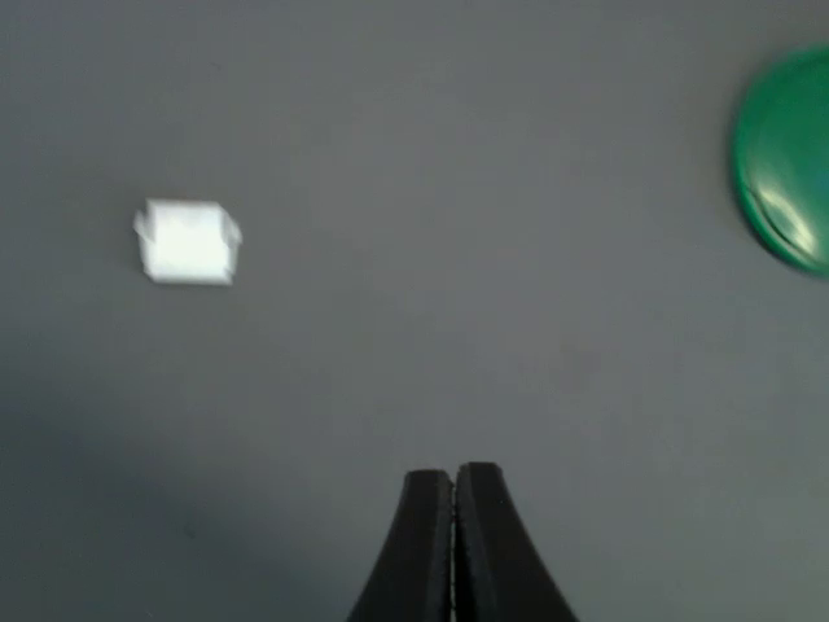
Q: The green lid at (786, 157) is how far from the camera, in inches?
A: 12.1 in
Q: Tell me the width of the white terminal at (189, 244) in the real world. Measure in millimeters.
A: 32 mm
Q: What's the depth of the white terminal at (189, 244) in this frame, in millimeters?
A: 259 mm
